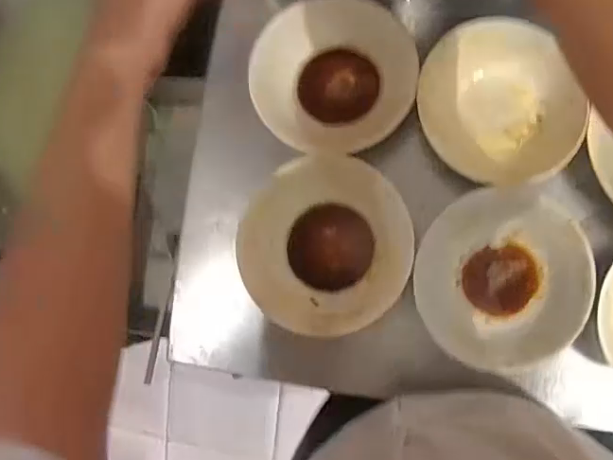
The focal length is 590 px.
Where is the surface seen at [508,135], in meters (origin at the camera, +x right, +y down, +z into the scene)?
(0.189, -0.093, 0.527)

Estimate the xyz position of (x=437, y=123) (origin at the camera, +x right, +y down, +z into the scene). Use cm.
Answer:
(11.4, -9.5, 50.3)

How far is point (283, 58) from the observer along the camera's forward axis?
1.782 feet

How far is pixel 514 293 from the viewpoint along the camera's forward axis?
509 millimetres

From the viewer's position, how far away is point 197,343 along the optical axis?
3.034ft

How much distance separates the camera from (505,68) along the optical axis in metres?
0.528

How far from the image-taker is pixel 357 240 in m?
0.554

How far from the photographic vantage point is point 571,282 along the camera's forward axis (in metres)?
0.479

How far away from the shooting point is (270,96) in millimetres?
539

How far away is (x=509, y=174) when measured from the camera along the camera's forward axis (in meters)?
0.516

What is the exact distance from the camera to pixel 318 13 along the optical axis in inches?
21.27
